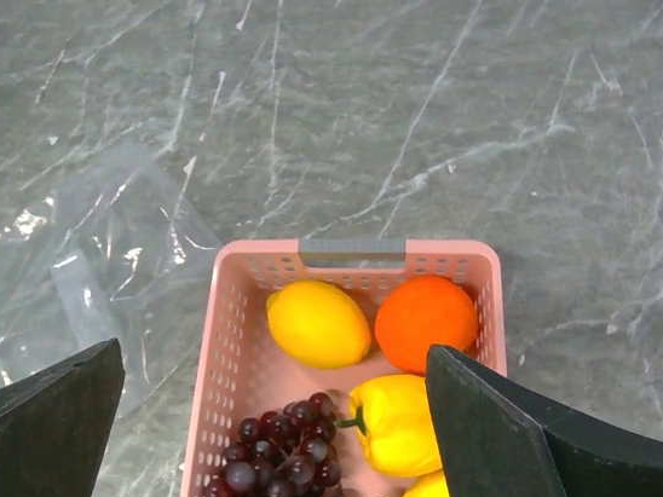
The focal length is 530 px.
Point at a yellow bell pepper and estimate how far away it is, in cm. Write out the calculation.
Position in the image: (388, 408)
Edge pixels: (375, 378), (395, 475)
Size in pixels = √((395 − 375)² + (475 − 378)²) = 99 px
True size ≈ 6.6 cm
Depth = focal length × true size / size in pixels = 530 × 6.6 / 99 = 35.3 cm
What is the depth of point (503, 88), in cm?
51.4
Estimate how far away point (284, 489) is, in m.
0.363
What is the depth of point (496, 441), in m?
0.097
